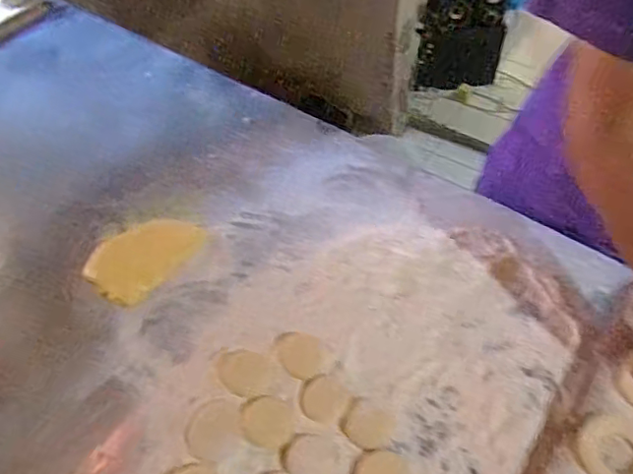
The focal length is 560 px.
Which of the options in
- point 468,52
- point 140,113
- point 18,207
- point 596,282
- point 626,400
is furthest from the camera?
point 468,52

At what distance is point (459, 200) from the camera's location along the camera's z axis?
2.450 feet

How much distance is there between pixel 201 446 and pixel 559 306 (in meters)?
0.423

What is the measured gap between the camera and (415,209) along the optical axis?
2.442ft

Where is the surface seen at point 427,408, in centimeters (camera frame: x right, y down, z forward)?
(11.5, 17.7, 57.0)

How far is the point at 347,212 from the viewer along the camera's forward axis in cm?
74.7

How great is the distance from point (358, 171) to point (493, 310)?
28.1cm

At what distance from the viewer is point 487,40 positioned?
221.0 cm

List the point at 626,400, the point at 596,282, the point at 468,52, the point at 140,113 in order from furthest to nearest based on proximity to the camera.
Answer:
the point at 468,52 → the point at 140,113 → the point at 596,282 → the point at 626,400

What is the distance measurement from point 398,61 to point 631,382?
5.451 ft

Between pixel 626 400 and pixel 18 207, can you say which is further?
pixel 18 207

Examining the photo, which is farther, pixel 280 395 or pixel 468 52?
pixel 468 52

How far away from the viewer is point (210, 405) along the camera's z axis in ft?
1.880

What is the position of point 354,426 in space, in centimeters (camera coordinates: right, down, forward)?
(3.8, 18.9, 55.3)

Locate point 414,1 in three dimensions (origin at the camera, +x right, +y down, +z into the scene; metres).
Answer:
(0.345, -0.825, 1.934)

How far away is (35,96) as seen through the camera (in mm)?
926

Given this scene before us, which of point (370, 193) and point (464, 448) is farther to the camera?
point (370, 193)

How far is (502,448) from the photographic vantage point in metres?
0.535

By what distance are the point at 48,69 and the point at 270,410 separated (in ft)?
2.453

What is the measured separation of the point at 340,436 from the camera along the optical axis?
0.546 m

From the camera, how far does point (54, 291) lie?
0.674 m

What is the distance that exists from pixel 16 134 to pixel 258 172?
0.376 metres

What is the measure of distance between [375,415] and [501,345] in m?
0.163
